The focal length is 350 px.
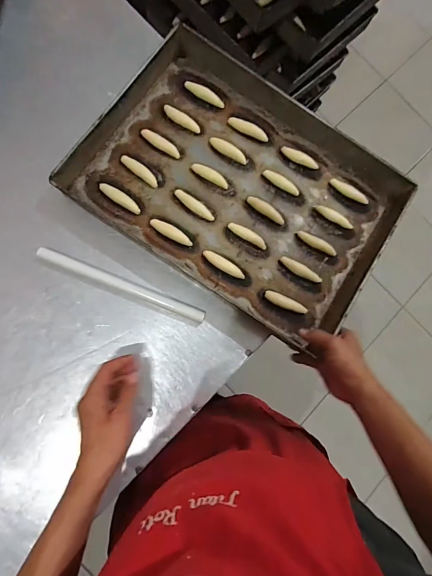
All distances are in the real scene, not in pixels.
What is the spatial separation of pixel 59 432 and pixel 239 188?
49.4 cm

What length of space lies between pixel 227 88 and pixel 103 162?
0.270 meters

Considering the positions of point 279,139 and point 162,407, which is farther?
point 279,139

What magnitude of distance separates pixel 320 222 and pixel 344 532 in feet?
1.619

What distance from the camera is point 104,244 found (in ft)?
1.931

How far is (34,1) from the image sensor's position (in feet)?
2.141

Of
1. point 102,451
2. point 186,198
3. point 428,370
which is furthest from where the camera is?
point 428,370

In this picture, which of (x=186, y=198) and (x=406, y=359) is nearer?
(x=186, y=198)

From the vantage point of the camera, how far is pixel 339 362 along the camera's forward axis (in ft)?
1.714

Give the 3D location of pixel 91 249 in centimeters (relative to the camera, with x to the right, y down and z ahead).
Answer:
(-20.6, -6.4, 58.4)

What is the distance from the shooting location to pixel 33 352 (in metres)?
0.544

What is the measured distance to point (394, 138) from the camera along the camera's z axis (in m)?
1.940

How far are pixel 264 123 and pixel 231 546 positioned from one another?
25.22 inches

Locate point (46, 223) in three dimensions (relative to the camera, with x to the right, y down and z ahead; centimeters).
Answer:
(-28.0, -10.7, 58.0)

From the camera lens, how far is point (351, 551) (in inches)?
9.31

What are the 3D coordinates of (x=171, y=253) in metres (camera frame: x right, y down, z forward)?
(-0.075, -0.059, 0.596)

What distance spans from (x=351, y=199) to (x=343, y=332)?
259 millimetres

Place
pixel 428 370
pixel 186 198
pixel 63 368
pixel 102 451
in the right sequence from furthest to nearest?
1. pixel 428 370
2. pixel 186 198
3. pixel 63 368
4. pixel 102 451

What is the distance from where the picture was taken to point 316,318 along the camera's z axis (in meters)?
0.615

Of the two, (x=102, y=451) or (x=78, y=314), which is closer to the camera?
(x=102, y=451)

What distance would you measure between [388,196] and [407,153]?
157.3 cm

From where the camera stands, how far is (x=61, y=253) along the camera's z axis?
0.573 meters

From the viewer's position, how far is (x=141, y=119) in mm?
624
